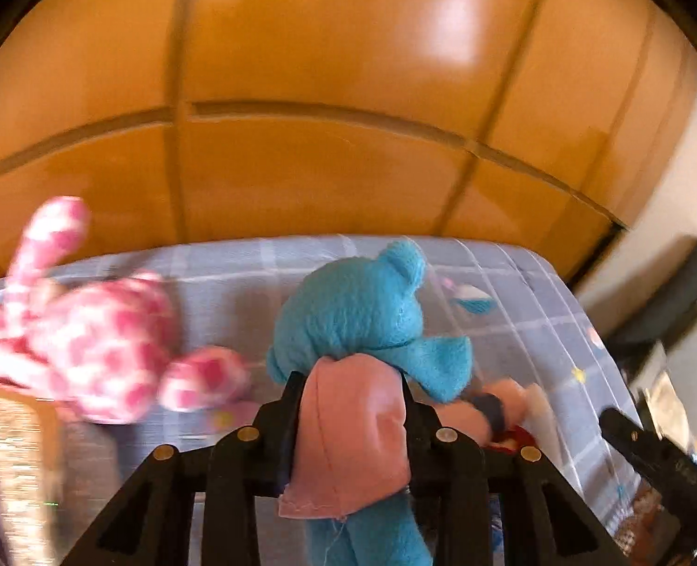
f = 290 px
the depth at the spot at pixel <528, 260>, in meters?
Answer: The camera is 0.508m from the spot at pixel <528, 260>.
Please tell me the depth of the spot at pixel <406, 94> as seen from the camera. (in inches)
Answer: 10.5in, roughly.
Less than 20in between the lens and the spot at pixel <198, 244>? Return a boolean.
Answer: True
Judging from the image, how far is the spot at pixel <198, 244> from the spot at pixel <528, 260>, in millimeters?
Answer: Estimated: 587mm.
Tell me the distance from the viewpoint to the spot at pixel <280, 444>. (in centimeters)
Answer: Maybe 7.1cm.
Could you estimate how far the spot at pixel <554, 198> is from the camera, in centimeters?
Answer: Around 46.4cm.
